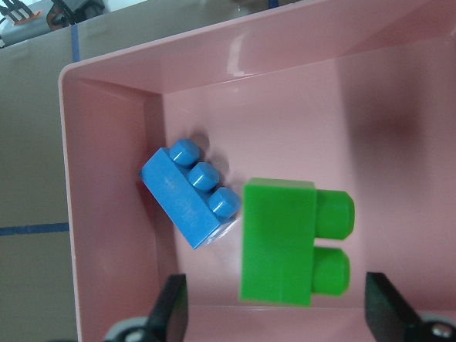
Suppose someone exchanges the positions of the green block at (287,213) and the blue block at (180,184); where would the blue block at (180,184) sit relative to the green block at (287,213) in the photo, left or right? right
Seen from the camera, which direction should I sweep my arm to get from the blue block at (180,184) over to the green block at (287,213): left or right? right
